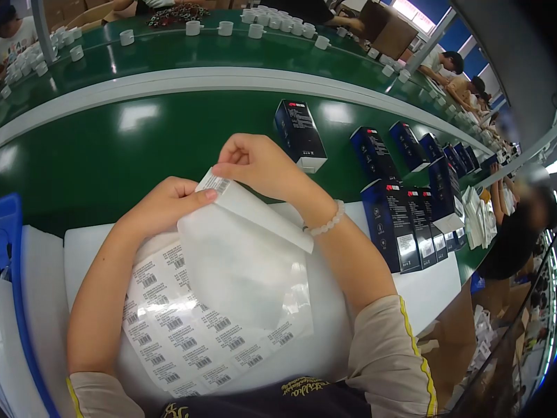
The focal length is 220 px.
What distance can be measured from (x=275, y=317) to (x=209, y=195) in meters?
0.179

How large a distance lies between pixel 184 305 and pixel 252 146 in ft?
0.705

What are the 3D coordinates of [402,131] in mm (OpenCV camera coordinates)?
(422, -257, 600)

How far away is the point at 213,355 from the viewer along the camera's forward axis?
0.217 m

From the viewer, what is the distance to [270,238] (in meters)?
0.304

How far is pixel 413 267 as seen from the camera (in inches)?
12.44

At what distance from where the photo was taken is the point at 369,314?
25.2 cm

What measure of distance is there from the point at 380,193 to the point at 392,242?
8.9cm

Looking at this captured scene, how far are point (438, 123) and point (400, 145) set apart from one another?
0.675 meters

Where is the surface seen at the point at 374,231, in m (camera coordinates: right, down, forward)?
(0.177, 0.040, 0.365)

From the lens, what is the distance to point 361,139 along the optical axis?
0.511m

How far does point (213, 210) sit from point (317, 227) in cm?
13.5

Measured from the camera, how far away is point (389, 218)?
1.097ft

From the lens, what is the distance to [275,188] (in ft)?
0.826

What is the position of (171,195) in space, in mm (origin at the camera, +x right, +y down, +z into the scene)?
(-130, -17, 240)

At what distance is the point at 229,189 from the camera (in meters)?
0.276

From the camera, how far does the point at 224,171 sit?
265 mm
